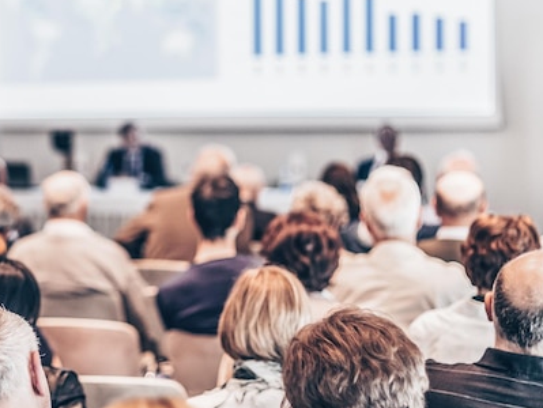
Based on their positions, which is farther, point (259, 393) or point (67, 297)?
point (67, 297)

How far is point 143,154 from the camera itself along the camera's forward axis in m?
8.66

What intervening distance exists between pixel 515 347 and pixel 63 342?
1.69 metres

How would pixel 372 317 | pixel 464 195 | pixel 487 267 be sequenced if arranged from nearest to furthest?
pixel 372 317, pixel 487 267, pixel 464 195

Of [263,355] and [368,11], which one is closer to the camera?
[263,355]

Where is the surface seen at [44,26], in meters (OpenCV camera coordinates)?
(-1.80, -1.40, 9.16)

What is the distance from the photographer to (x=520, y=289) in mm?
2599

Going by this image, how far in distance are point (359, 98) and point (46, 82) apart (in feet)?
8.37

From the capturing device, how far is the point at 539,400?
2.44 metres

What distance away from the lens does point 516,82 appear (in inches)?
324

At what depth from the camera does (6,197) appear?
16.5 ft

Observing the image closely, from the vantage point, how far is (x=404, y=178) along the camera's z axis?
4.50 m

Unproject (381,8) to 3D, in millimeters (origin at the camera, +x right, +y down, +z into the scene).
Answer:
(797, -1411, 8331)

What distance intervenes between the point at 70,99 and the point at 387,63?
2.56m

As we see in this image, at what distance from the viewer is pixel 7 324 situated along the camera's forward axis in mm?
2245

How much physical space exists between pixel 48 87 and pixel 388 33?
277 centimetres

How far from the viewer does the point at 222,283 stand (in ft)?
13.6

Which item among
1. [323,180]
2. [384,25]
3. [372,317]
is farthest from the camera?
[384,25]

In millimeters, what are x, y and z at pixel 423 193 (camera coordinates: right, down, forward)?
(1033, -69, 7819)

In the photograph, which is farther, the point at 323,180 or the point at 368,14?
the point at 368,14

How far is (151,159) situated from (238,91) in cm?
84

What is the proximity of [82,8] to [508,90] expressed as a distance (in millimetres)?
3367

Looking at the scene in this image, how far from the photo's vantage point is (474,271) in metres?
3.41
